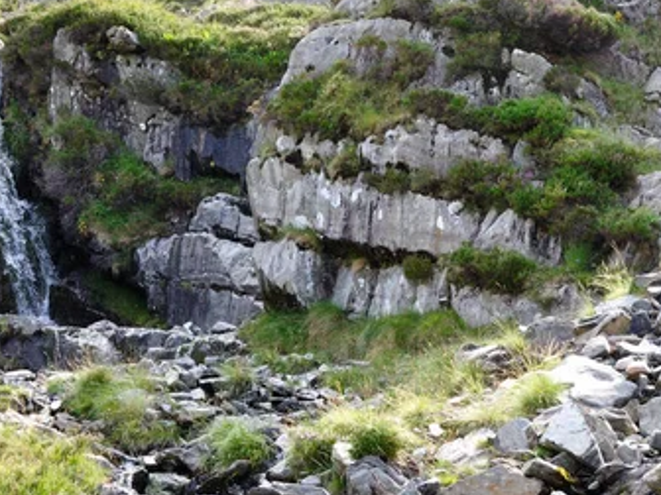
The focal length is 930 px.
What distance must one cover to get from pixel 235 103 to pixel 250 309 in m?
9.10

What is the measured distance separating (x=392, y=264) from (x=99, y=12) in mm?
19249

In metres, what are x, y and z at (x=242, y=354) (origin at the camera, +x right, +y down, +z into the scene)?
(-2.15, 2.63, 22.80)

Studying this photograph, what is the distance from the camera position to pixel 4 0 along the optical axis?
1928 inches

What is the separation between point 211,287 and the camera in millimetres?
29661

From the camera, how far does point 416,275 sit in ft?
74.1

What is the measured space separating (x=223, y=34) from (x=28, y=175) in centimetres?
931

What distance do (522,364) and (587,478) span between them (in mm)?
4731

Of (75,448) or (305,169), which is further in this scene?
(305,169)

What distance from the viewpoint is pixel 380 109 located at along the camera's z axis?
2533 cm

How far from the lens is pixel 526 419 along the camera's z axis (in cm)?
963

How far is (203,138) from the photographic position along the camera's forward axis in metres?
34.1

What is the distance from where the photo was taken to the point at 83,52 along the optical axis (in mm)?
36165

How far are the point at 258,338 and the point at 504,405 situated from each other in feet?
46.7

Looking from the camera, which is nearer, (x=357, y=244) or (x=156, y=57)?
(x=357, y=244)

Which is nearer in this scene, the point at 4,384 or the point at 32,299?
the point at 4,384

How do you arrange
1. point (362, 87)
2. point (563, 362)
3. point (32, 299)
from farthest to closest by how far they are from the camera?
1. point (32, 299)
2. point (362, 87)
3. point (563, 362)

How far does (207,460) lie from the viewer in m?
12.5

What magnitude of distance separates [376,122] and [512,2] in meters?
5.56

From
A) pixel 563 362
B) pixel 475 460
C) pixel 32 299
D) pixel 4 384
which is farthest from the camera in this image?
pixel 32 299

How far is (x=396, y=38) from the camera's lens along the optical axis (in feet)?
87.0

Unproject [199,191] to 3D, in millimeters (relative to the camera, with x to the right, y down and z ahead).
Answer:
(-4614, -1974, 32919)

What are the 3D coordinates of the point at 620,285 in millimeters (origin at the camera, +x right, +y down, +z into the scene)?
(4999, 662, 15952)
